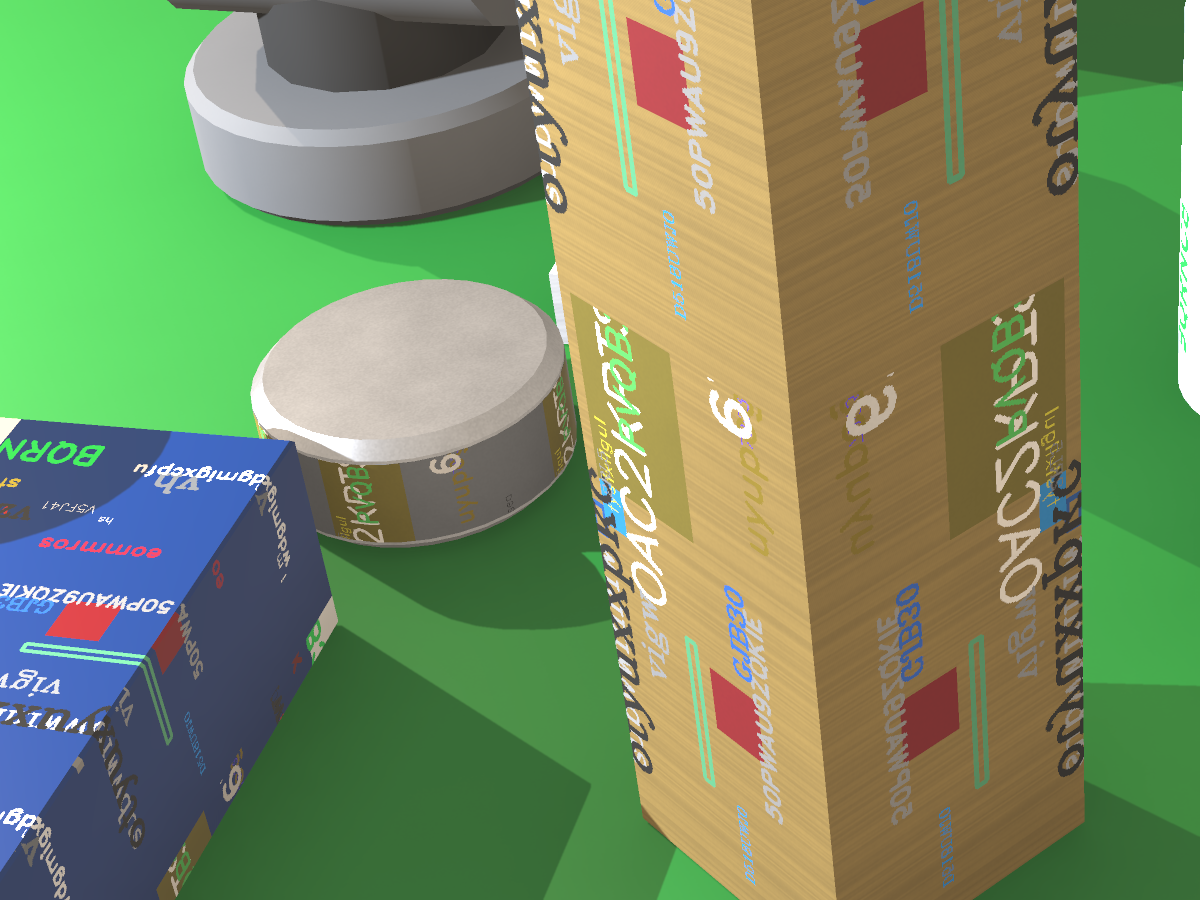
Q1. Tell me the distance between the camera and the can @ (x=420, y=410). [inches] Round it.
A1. 24

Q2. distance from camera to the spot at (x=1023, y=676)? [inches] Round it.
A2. 19

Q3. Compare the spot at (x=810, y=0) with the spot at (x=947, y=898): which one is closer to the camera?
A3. spot at (x=810, y=0)

